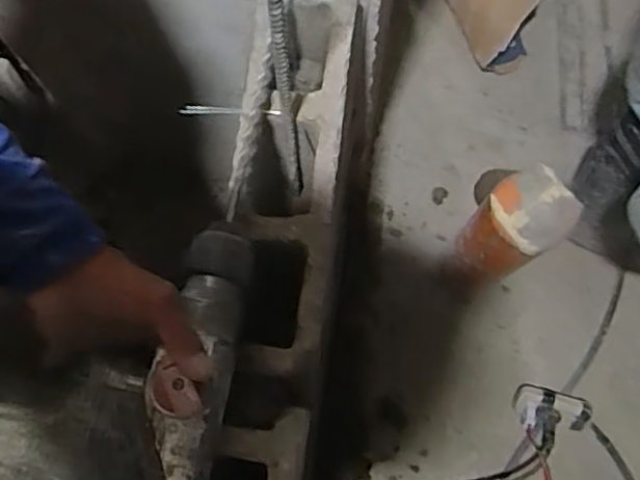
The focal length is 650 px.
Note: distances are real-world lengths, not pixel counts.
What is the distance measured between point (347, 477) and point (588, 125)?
2.692 ft

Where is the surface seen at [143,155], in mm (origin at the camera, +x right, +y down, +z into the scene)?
(-314, -151, 1154)

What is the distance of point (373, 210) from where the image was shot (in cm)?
123.6

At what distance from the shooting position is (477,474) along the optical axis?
111.5cm

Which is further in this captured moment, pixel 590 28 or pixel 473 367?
pixel 590 28

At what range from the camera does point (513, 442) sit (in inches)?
44.54

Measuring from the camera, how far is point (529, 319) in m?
1.19

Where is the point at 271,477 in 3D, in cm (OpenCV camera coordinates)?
(-3.8, 18.8, 51.2)

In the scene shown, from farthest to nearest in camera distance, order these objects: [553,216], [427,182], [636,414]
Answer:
[427,182], [636,414], [553,216]

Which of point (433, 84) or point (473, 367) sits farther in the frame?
point (433, 84)

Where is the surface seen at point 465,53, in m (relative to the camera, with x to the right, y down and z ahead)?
(0.302, -0.385, 1.335)

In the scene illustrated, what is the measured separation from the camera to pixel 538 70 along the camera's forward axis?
1.33m

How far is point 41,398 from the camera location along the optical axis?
0.43 m

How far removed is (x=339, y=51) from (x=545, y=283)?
77.4 cm

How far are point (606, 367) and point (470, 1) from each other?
76.3 cm

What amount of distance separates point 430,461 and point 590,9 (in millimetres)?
991

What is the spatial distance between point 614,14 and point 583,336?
707mm

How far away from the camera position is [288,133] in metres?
0.60

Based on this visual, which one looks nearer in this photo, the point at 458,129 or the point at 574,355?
the point at 574,355

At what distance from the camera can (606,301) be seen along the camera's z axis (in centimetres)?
119.6

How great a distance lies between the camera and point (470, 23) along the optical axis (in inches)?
52.34

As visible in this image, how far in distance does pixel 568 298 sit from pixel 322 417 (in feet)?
1.66

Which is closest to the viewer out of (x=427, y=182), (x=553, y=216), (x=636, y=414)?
(x=553, y=216)
